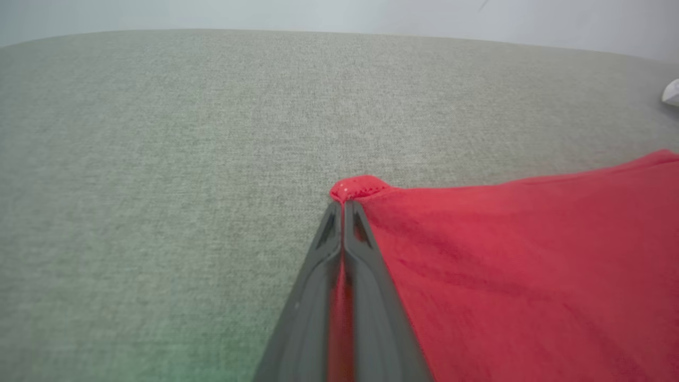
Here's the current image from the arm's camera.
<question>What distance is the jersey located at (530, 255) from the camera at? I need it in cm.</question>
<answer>Roughly 9.9 centimeters.</answer>
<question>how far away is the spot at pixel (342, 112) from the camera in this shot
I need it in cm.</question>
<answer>The spot at pixel (342, 112) sits about 14.7 centimeters away.</answer>
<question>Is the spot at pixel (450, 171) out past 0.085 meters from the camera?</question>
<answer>yes</answer>
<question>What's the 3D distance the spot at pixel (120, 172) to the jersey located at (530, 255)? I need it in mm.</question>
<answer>Approximately 177 millimeters.</answer>
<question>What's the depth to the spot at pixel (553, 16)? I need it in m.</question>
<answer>I'd say 0.376 meters.</answer>
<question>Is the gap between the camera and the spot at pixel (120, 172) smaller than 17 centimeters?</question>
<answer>yes</answer>
